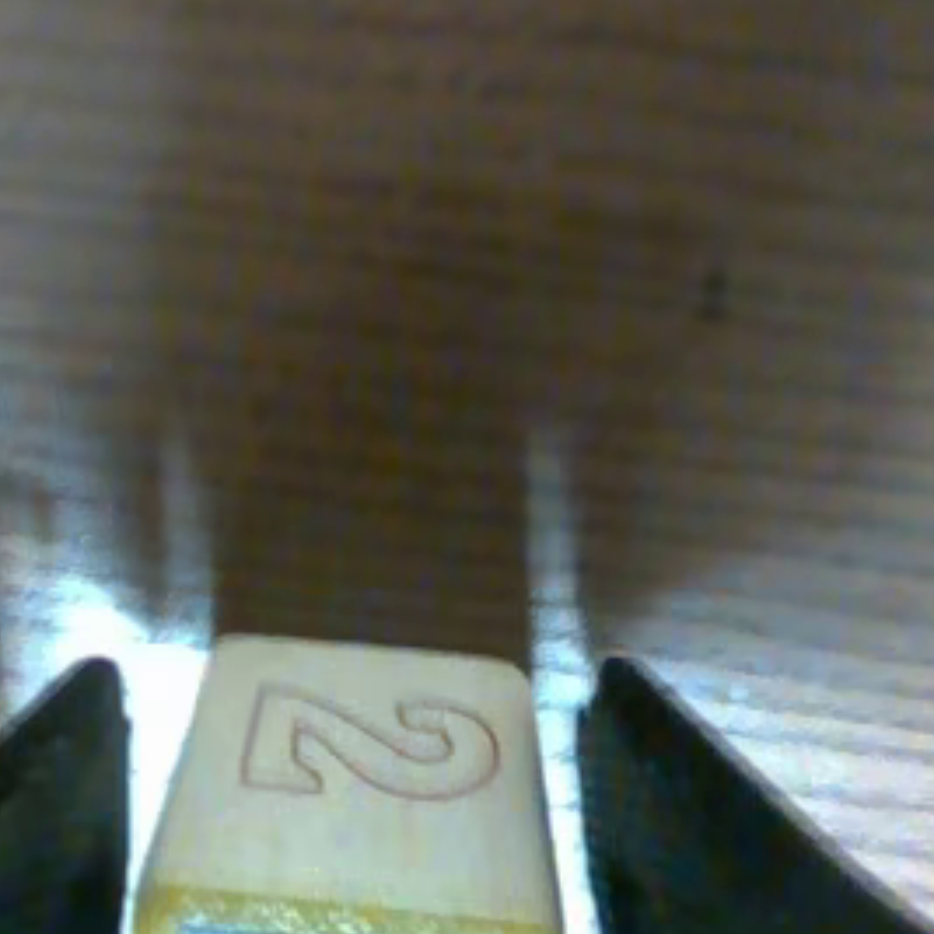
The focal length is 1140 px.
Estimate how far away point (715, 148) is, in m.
0.09
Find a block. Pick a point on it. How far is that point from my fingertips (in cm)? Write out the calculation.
Where the fingertips would meet: pixel (333, 727), depth ≈ 9.5 cm
Block: pixel (355, 806), depth ≈ 8.5 cm
Forward = object depth − fingertip depth = 8.5 − 9.5 = -1.0 cm
Right of the fingertips ≈ 0.2 cm
Down from the fingertips ≈ 0.2 cm
Total distance = √(forward² + right² + down²) = √((-1.0)² + 0.2² + 0.2²) = 1.0 cm
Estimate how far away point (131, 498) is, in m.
0.10
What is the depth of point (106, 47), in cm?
9.0
